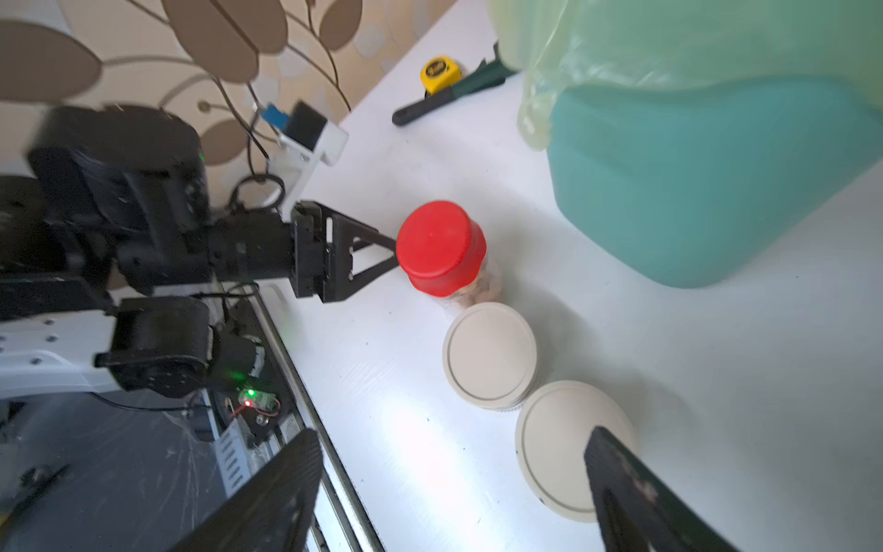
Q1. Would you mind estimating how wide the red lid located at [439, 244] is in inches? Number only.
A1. 2.6

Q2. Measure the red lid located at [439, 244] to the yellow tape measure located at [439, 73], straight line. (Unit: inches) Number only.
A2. 14.7

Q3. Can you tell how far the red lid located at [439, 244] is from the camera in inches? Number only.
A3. 9.3

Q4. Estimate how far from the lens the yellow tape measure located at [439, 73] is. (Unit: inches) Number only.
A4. 19.3

